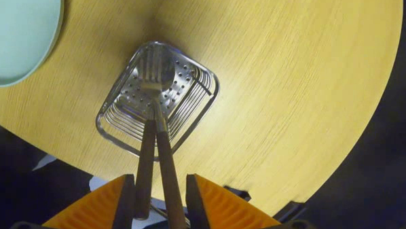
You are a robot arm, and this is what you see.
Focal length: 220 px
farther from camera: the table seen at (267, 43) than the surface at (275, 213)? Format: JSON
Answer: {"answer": false}
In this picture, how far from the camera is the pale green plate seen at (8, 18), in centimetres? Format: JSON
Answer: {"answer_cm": 18.4}
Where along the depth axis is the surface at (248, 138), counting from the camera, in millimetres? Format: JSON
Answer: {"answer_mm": 310}
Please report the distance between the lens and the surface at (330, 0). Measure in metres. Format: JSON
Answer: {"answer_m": 0.257}
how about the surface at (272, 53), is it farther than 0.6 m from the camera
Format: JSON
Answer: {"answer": false}
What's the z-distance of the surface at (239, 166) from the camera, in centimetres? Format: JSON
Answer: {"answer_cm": 32.7}
